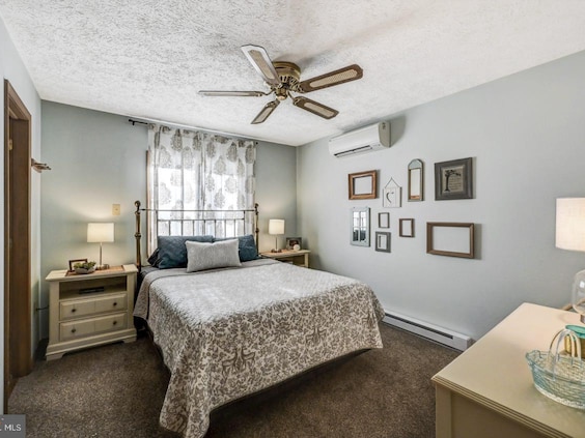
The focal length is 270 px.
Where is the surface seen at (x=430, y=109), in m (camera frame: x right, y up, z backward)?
(1.52, 1.21, -3.01)

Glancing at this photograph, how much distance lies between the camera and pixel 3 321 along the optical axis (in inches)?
62.8

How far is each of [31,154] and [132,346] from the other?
2045 mm

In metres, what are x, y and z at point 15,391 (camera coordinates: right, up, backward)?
(-2.08, -1.30, -1.97)

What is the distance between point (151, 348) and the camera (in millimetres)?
2717

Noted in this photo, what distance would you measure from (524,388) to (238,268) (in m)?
2.69

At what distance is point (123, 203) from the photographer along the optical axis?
129 inches

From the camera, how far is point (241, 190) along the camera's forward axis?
419cm

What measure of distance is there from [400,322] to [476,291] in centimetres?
92

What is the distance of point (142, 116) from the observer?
10.8 ft

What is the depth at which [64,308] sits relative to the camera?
2513 mm

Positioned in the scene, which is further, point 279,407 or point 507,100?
point 507,100

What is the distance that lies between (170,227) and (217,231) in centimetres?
65

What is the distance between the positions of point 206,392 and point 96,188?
2.76 m

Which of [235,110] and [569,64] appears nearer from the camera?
[569,64]

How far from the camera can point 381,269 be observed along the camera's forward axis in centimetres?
356

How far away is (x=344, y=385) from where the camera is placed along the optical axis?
7.09 feet

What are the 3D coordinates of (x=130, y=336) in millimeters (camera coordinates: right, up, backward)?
(-1732, -1244, -2829)

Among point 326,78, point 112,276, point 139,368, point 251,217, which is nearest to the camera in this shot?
point 326,78

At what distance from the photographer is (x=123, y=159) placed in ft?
10.8

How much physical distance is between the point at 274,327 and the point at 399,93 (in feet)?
8.45

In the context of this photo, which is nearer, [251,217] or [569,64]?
[569,64]

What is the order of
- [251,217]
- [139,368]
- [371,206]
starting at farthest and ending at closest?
[251,217] > [371,206] > [139,368]
